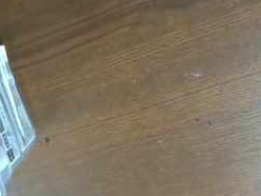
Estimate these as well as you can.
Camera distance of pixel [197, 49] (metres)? 0.293 metres
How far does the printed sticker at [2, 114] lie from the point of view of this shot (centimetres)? 27.2 centimetres
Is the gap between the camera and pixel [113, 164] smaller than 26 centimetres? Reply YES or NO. NO
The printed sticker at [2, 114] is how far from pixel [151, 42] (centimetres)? 13.7 centimetres
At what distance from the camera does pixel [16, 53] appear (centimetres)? 31.2 centimetres
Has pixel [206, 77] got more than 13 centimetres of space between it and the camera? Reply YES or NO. YES
